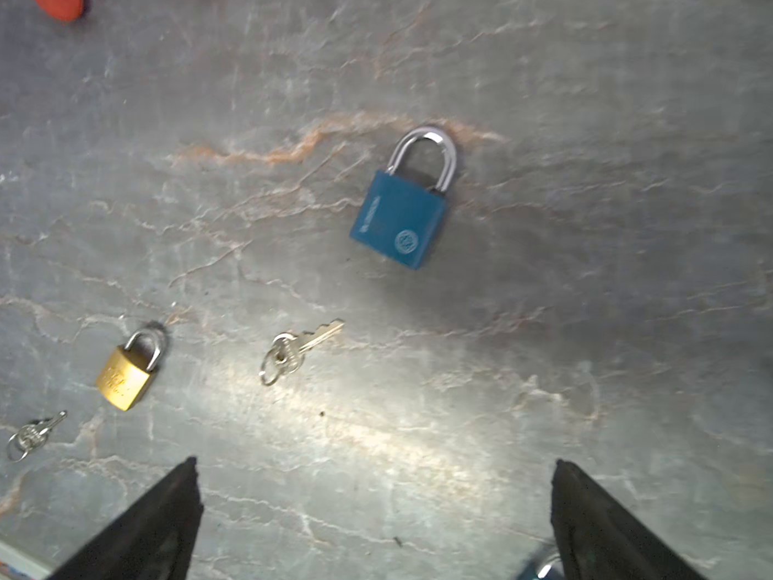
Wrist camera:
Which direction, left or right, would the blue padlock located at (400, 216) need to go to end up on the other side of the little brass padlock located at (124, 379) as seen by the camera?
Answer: left
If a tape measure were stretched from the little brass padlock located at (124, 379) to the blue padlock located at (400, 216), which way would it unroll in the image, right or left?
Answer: right
